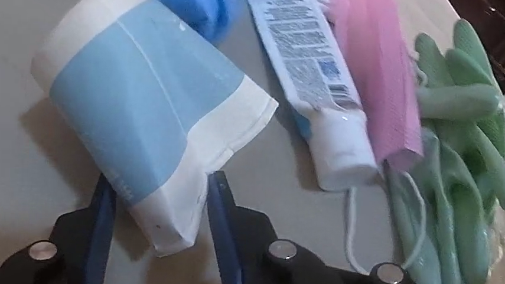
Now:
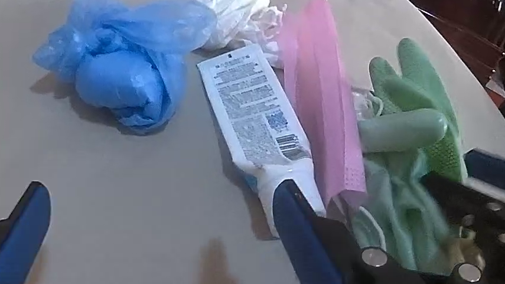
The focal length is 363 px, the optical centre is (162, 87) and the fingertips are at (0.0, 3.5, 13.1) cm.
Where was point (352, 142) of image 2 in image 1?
[412, 103]
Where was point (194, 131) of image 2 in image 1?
[243, 61]
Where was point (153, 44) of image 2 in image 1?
out of view
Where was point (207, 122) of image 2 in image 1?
[256, 55]
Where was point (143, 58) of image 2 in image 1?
out of view
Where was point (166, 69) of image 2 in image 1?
out of view
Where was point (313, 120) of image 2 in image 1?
[365, 76]
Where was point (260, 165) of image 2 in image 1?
[317, 107]
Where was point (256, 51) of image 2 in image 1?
out of view
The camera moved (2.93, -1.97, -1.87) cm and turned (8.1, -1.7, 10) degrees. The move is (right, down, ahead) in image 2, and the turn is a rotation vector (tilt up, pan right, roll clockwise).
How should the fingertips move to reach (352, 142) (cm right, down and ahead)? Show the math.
Same point in image 1: (412, 103)
Lens distortion: too large to triangulate
Depth by eye ≈ 15.5 cm
Right of the camera ≈ 9.1 cm
Down from the camera ≈ 2.6 cm
Offset = (right, down, depth) - fingertips = (9.1, 2.6, 15.5) - (0.0, 3.5, 13.1) = (9.1, -0.9, 2.4) cm
Between the fingers? no
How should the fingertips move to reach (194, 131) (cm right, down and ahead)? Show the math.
Same point in image 1: (243, 61)
Lens distortion: small
Corrected for the turn = (243, 61) rotated by (-8.1, 1.7, -10) degrees = (253, 97)
Shift in x = 253 - 194 = 59 px
Pixels from centre = 253 - 162 = 91 px
Depth = (focal length · move right - pixels from centre · move ahead) / shift = (363 · 2.93 - 91 · (-1.87)) / 59 = (1063.59 - (-170.17)) / 59 = 1233.76 / 59 = 20.9 cm
Right of the camera = (x - centre x) · depth / focal length = (194 - 162) · 20.9 / 363 = 1.8 cm
Down from the camera = (y - centre y) · depth / focal length = (131 - 87) · 20.9 / 363 = 2.5 cm
Offset = (right, down, depth) - fingertips = (1.8, 2.5, 20.9) - (0.0, 3.5, 13.1) = (1.8, -1.0, 7.8) cm
Between the fingers? no
